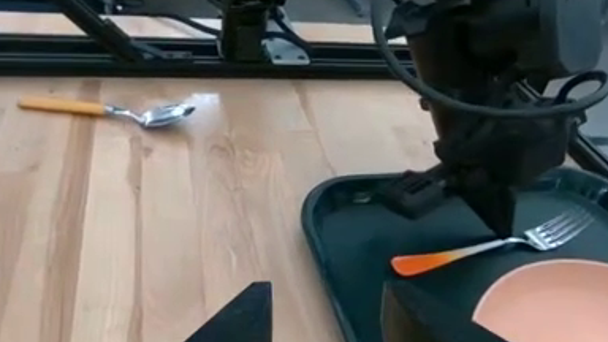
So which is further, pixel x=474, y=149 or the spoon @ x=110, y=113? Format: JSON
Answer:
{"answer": "spoon @ x=110, y=113"}
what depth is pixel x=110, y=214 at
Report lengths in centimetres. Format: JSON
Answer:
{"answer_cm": 41.8}
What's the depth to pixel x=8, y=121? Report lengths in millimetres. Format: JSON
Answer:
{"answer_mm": 499}
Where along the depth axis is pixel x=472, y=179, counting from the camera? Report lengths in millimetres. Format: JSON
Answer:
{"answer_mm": 418}
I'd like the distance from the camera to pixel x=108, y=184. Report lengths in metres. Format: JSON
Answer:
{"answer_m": 0.447}
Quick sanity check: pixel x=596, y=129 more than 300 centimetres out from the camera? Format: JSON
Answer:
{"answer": false}
